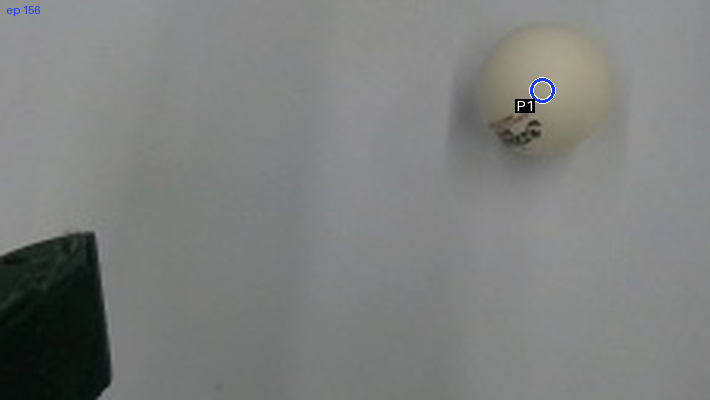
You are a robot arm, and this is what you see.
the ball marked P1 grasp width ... 4 centimeters
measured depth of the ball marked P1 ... 19 centimeters
